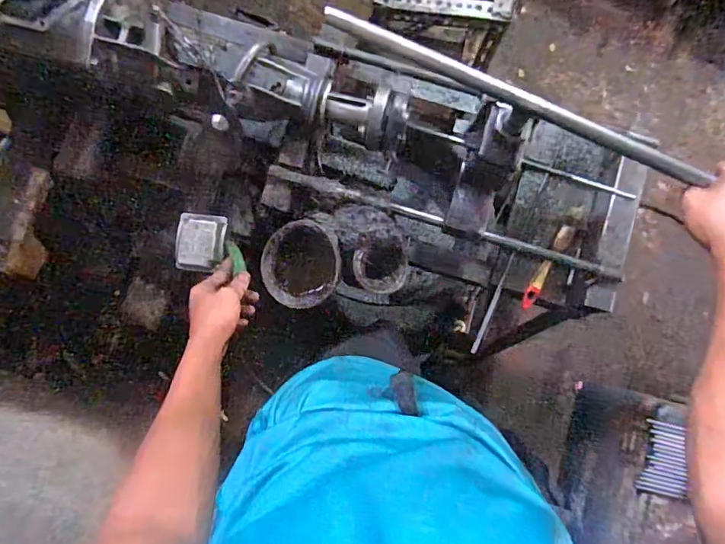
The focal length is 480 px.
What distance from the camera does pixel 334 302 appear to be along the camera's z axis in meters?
0.718

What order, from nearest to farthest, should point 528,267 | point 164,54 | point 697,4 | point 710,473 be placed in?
point 710,473 → point 164,54 → point 528,267 → point 697,4

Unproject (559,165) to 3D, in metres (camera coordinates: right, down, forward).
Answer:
(0.306, -0.165, 0.749)

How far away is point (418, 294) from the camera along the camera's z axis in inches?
29.29

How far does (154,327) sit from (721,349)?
123.9cm

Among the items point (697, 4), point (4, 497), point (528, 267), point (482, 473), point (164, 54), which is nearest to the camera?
point (482, 473)

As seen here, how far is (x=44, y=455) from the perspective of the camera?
1040mm

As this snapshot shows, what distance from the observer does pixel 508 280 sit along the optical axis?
73.1 centimetres

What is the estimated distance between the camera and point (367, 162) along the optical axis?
667 mm

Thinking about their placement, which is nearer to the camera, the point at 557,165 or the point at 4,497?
the point at 557,165

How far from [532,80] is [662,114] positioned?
0.408m

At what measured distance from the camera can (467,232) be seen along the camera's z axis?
0.674 meters

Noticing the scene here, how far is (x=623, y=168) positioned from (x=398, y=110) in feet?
1.092

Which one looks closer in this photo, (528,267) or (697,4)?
(528,267)

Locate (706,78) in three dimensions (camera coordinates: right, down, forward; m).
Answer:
(1.013, -0.571, 1.419)

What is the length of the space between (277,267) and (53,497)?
66.2 cm

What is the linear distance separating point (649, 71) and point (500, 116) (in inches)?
46.86

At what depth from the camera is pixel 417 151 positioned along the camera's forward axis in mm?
659

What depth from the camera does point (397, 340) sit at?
29.67 inches

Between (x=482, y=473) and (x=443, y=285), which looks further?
(x=443, y=285)

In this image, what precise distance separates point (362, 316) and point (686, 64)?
4.408 feet

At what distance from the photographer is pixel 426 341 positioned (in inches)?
29.73

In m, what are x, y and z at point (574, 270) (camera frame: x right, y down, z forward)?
(0.304, -0.003, 0.691)
